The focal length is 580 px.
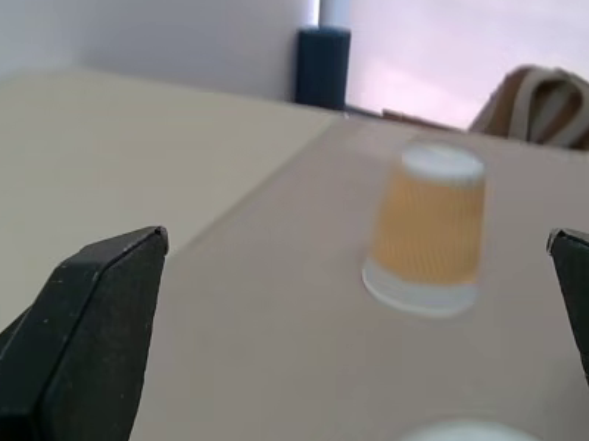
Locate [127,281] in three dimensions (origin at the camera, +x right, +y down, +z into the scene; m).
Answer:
(-0.024, 0.009, 0.083)

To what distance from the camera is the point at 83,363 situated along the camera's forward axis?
6.8 centimetres

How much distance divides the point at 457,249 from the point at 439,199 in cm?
3.5

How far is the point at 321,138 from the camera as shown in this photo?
0.639 m

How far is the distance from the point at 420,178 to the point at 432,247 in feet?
0.143

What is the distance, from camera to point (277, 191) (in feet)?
1.654

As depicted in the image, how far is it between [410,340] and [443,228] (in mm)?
70

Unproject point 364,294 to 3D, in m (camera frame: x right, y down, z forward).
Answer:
(0.044, 0.047, 0.367)

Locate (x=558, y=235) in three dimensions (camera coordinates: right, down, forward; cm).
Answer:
(4.7, 0.3, 10.3)

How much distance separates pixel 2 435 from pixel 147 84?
2.609ft

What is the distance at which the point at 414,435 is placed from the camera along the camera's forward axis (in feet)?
0.871

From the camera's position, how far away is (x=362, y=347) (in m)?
0.321

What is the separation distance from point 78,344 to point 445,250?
0.306 m

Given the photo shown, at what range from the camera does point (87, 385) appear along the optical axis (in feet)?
0.227

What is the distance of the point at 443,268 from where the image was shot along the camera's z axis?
0.353 metres

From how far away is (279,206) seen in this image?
47.7cm

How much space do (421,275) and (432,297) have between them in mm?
15

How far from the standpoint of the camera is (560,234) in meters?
0.103
